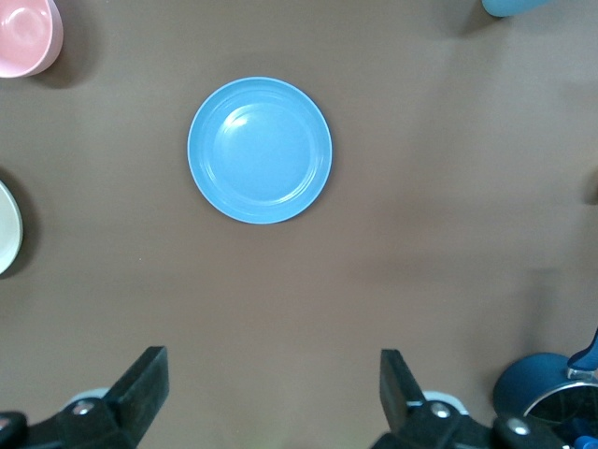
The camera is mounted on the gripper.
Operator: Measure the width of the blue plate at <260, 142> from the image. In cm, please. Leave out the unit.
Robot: 19.8
